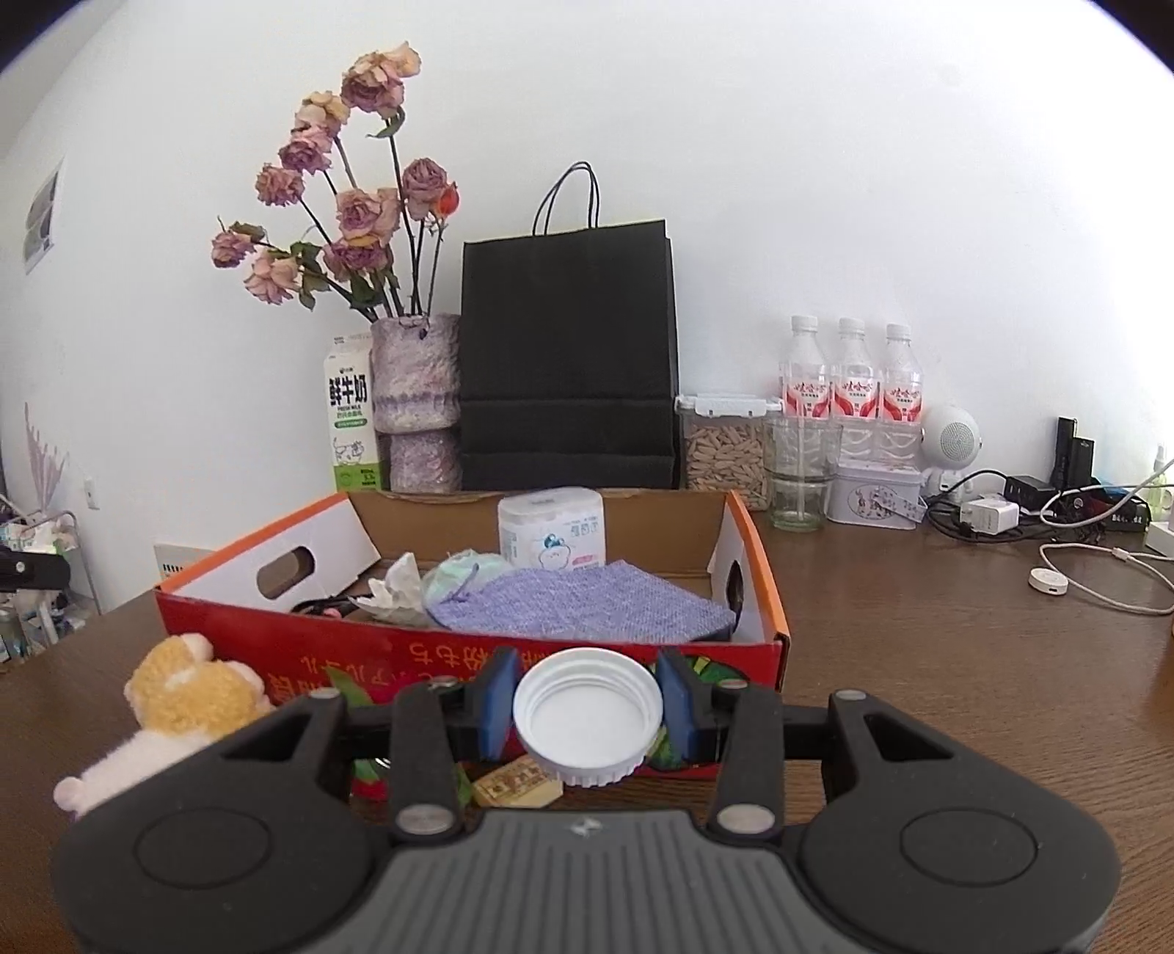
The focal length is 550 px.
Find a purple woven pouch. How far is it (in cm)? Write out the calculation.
Location: (588, 606)
Opposite edges: (439, 602), (716, 602)
Span in pixels = 716 − 439 = 277 px
Real span ≈ 15.0 cm
Distance from the camera = focal length × real span / span in pixels = 550 × 15.0 / 277 = 29.8 cm
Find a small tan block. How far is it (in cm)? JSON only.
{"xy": [518, 789], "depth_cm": 19.7}
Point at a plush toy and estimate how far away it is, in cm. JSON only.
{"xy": [184, 705], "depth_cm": 16.8}
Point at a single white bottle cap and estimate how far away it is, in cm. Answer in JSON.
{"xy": [588, 716], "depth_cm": 11.9}
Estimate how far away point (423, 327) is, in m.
0.61
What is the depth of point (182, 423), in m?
0.91
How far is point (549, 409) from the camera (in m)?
0.61
